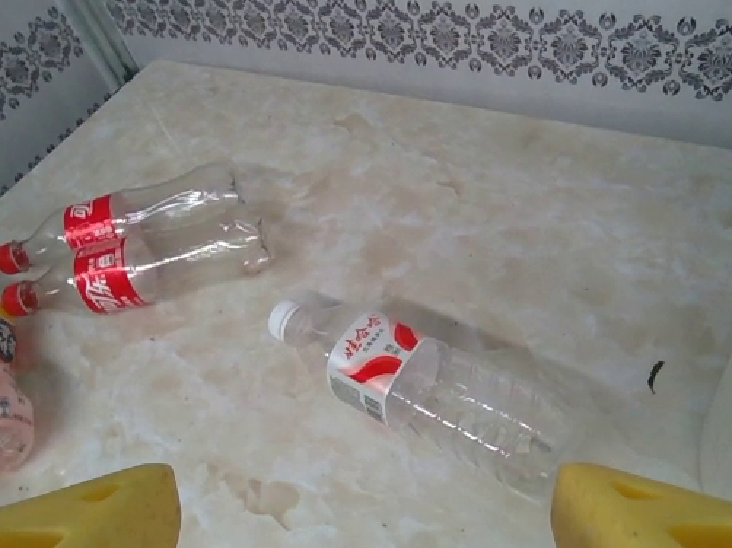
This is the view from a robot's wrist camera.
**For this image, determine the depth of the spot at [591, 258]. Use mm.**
Maybe 452 millimeters.

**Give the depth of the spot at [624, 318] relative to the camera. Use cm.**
I'd estimate 41.5 centimeters.

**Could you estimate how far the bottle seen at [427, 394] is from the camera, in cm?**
About 34.9 centimeters from the camera.

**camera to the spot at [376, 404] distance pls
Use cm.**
36.0 centimeters from the camera.

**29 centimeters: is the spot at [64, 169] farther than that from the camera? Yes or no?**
yes

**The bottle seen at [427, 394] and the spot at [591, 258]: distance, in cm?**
Close to 19.3 centimeters.

